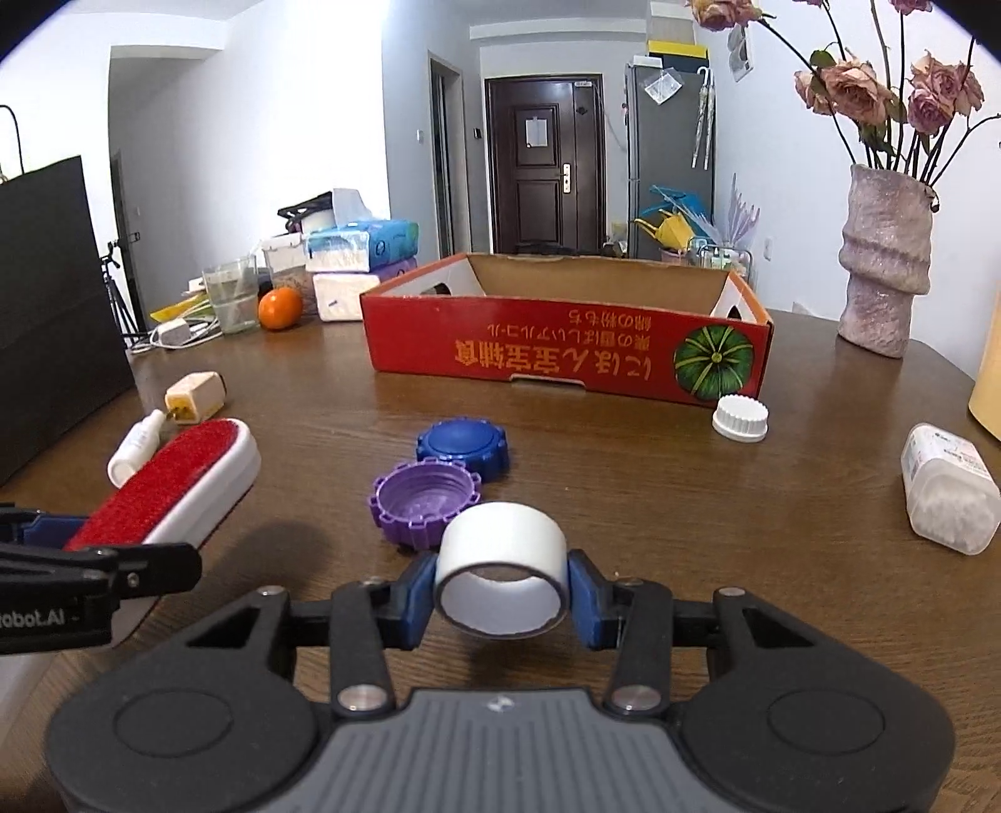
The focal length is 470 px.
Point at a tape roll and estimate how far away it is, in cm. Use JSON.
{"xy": [502, 560], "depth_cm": 12.3}
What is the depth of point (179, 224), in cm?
280.8
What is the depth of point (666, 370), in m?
0.32
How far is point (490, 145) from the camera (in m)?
4.01
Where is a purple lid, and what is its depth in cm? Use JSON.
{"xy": [418, 498], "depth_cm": 22.9}
